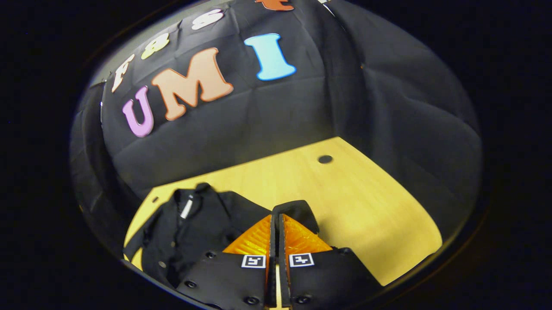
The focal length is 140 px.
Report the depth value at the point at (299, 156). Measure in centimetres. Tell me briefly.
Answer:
The estimated depth of the point at (299, 156) from the camera is 54 cm.
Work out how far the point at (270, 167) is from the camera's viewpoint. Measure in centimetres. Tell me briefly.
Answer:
The z-distance from the camera to the point at (270, 167) is 52 cm.
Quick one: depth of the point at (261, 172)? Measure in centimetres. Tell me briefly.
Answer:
The estimated depth of the point at (261, 172) from the camera is 50 cm.
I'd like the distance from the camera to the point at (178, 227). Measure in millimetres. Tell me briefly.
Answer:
The point at (178, 227) is at a depth of 302 mm.
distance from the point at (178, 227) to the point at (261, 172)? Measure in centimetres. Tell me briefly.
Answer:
Taking depth into account, the point at (178, 227) and the point at (261, 172) are 35 cm apart.
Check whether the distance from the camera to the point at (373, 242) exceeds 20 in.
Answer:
no
